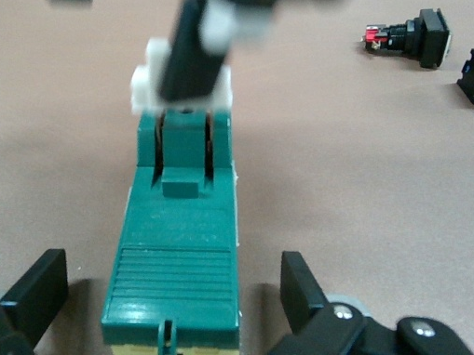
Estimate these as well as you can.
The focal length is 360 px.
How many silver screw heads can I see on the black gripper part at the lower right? There are two silver screw heads.
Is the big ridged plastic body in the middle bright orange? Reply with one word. Teal
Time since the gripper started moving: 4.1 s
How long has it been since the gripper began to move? 4.1 seconds
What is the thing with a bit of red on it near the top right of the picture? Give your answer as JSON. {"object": "small black part with a square head and a red piece at one end"}
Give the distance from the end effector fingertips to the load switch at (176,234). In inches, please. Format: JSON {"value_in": 1.7}
